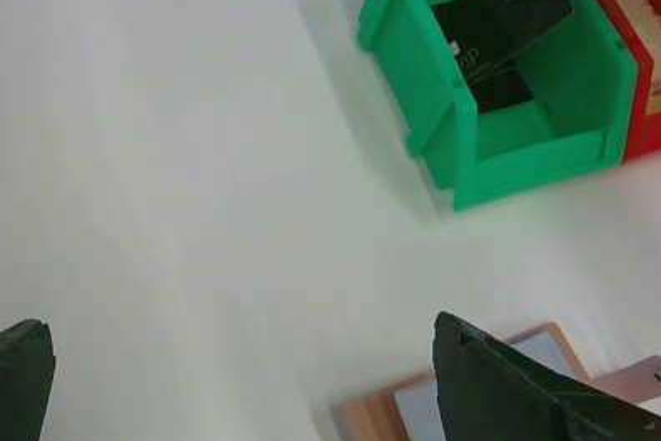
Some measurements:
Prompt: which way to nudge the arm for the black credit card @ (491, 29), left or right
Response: Right.

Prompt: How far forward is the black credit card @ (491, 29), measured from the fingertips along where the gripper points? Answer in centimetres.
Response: 29.9 centimeters.

